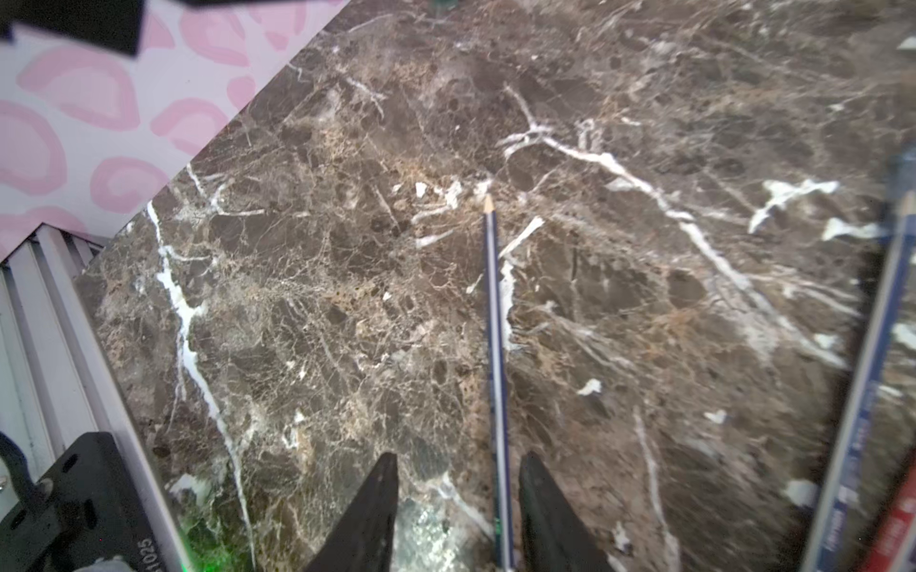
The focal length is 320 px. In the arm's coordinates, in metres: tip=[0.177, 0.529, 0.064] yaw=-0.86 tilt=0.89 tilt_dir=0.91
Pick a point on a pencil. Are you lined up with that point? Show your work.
Pencil: pixel (494, 318)
Going straight down, the gripper lands at: (485, 458)
Gap right in the image ~ 0.007 m
Gap up in the image ~ 0.060 m
Image right, in the arm's axes = (cos(yaw), sin(yaw)) = (cos(-0.86), sin(-0.86)) = (0.652, -0.758)
Image up, in the arm's axes = (-sin(yaw), cos(yaw)) = (0.758, 0.652)
Move = gap right * image right + gap up * image up = 0.007 * (0.652, -0.758) + 0.060 * (0.758, 0.652) = (0.050, 0.034) m
Target = tip + move = (0.177, 0.529) + (0.050, 0.034) = (0.227, 0.563) m
Distance to move = sqrt(0.050**2 + 0.034**2) = 0.060 m
Lined up (within 0.02 m)? 0.060 >= 0.02, so no
